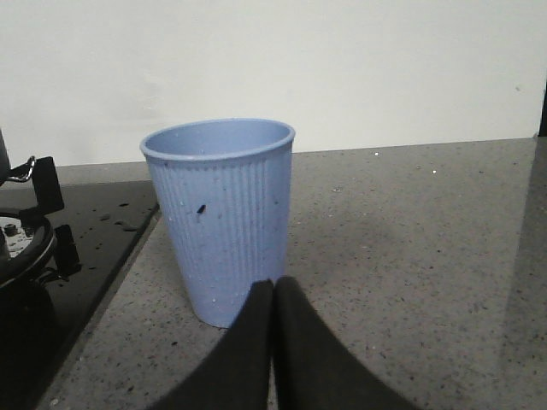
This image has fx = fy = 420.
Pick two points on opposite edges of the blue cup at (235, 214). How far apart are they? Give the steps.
Actual size ≈ 6.7 cm
Endpoints: (170, 236), (288, 198)
Size in the image = √((288 − 170)² + (236 − 198)²) = 124 px
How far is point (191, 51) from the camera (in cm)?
52.5
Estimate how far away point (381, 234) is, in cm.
33.7
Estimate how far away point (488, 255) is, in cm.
29.9
